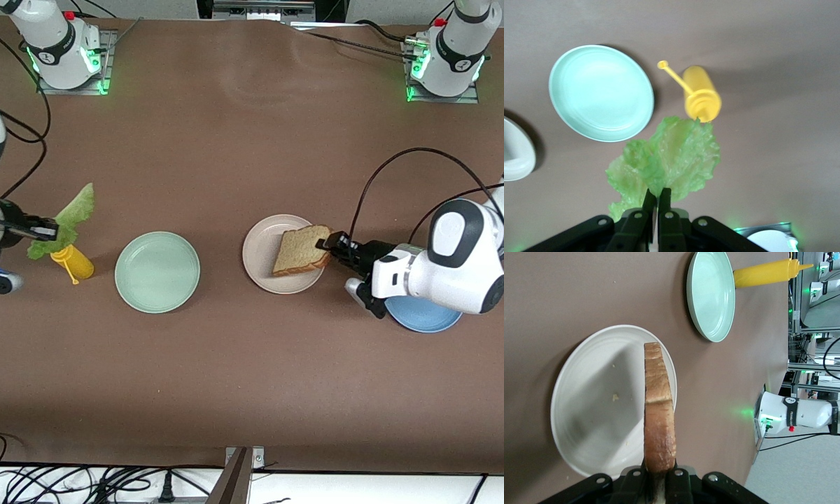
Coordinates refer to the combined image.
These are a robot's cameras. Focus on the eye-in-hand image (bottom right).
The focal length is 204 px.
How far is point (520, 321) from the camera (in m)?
0.189
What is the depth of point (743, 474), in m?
0.820
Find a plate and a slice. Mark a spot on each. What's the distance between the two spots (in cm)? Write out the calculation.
Plate: pixel (593, 409), depth ~ 24.3 cm
Slice: pixel (659, 415), depth ~ 11.2 cm
Difference across the image ~ 9.0 cm
Depth difference = 24.3 - 11.2 = 13.1 cm
Total distance = sqrt(difference across the image**2 + depth difference**2) = sqrt(9.0**2 + 13.1**2) = 15.9 cm
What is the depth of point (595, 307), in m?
0.245
